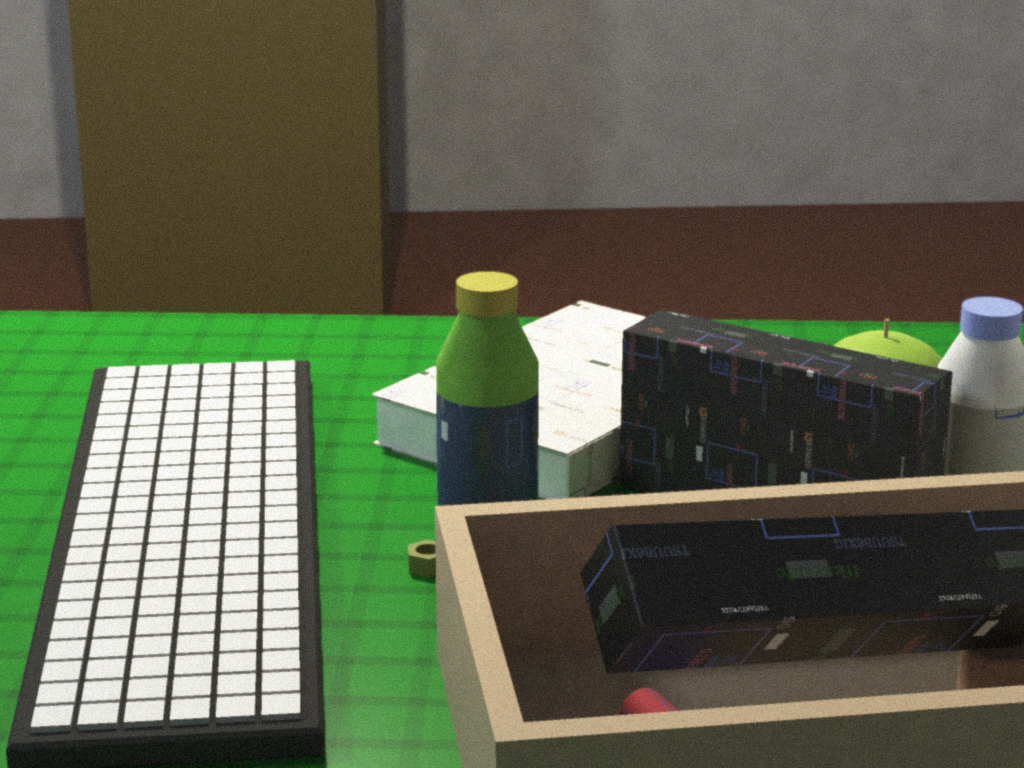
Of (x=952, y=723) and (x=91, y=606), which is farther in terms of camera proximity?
(x=91, y=606)

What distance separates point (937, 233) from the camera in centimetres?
362.7

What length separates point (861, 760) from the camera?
0.759 metres

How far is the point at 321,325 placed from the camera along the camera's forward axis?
4.450 feet

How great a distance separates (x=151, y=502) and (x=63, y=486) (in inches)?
3.05

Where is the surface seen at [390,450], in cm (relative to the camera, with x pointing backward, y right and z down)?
(-116.4, -6.9, 3.8)

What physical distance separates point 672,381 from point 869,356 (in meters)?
0.103

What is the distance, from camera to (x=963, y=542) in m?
0.855

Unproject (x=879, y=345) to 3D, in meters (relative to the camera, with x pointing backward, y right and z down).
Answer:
(-1.112, 0.198, -0.021)

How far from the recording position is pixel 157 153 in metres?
3.065

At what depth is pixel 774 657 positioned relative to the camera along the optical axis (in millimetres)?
835

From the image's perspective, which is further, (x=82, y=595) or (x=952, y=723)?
(x=82, y=595)

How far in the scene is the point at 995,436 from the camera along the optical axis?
1.047 m

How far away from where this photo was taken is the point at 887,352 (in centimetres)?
110.5

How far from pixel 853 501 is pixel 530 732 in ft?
0.835

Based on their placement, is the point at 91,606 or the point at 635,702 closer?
the point at 635,702

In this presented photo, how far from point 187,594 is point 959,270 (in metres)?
2.644
